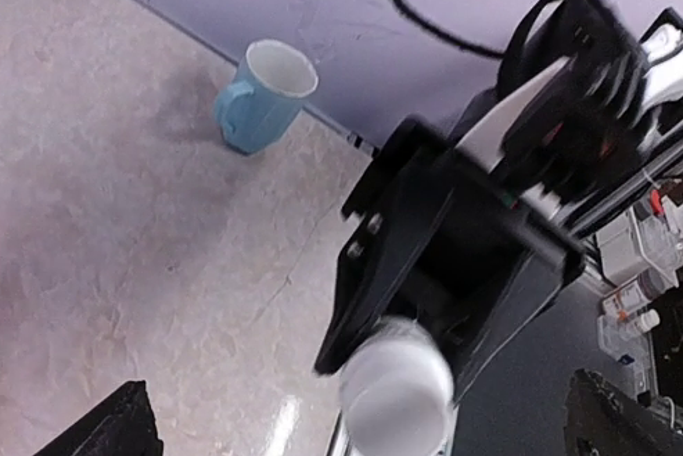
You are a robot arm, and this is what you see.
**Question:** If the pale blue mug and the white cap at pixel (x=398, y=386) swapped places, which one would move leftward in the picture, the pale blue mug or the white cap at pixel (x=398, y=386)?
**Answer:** The white cap

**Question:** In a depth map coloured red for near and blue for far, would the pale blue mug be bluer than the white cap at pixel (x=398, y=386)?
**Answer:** Yes

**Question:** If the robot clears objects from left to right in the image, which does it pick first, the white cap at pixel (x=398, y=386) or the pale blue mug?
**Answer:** The pale blue mug

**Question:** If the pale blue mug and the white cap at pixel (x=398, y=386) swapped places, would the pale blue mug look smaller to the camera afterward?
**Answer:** No

